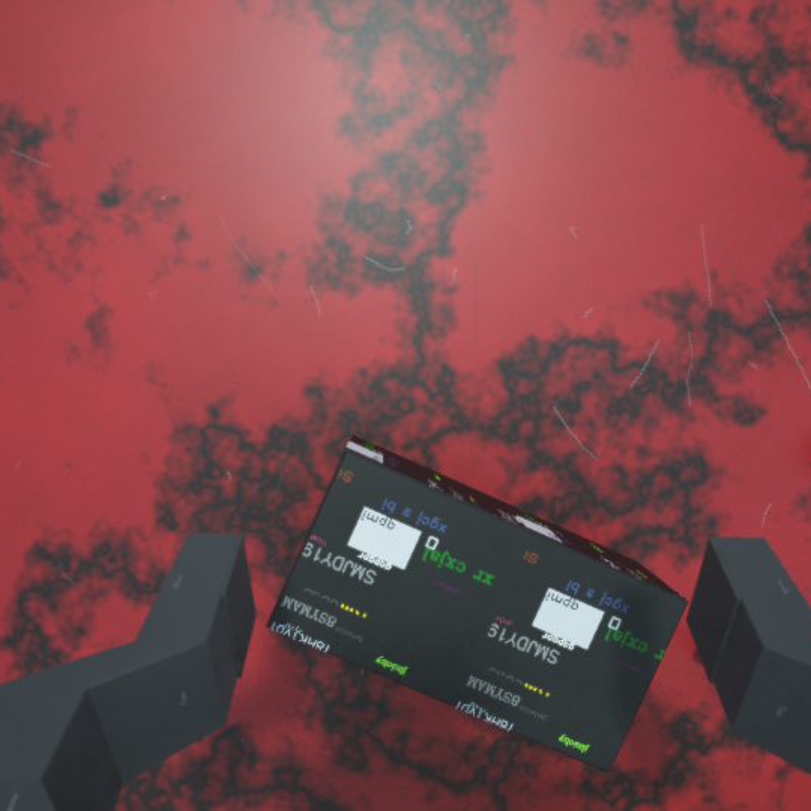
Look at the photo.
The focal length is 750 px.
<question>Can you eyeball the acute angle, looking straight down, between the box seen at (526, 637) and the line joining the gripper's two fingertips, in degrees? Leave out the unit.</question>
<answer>24</answer>
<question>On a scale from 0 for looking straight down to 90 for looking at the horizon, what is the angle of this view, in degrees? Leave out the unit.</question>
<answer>3</answer>
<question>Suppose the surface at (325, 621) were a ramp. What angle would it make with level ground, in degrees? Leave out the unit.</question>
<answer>0</answer>
